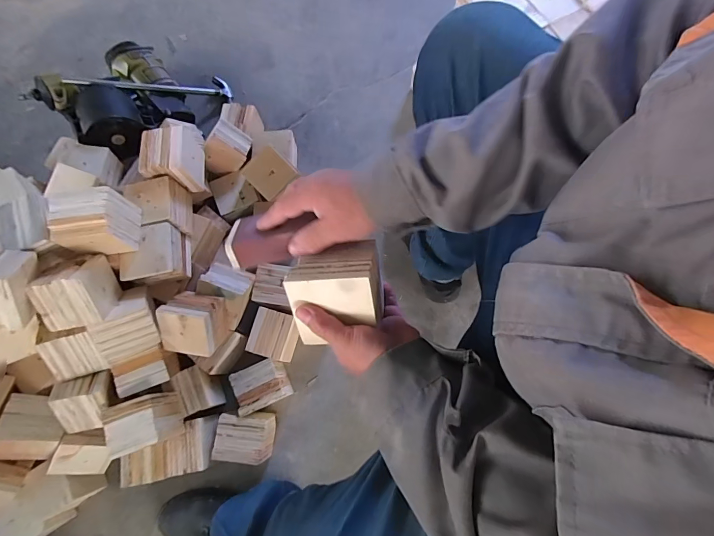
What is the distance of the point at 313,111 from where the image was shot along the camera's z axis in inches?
38.97

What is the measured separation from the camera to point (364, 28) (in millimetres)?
1075

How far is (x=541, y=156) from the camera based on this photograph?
0.30m

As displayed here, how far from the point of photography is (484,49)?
1.525 feet

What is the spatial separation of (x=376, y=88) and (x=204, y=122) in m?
0.48

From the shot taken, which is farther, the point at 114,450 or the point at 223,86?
the point at 223,86

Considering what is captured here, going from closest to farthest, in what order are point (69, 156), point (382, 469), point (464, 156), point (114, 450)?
point (464, 156), point (382, 469), point (114, 450), point (69, 156)

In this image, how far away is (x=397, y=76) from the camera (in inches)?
40.25

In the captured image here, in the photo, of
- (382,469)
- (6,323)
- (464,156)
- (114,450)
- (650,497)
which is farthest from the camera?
(114,450)

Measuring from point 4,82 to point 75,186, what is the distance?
728 millimetres

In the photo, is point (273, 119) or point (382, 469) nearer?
point (382, 469)

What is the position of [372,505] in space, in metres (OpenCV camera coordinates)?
(0.014, 0.217, 0.344)

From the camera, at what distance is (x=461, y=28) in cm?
48.2

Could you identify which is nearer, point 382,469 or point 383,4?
point 382,469

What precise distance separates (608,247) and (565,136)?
4.66 inches

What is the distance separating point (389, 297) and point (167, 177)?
509 millimetres

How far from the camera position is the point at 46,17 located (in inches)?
44.19

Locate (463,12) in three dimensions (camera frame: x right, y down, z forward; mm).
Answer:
(140, -334, 492)

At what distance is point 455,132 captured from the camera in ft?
1.13

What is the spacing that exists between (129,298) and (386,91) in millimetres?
805

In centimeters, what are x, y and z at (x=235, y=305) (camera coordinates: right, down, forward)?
(-24.3, 7.5, 74.9)

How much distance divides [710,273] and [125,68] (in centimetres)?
119.2

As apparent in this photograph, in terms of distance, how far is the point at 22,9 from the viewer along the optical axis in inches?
45.20
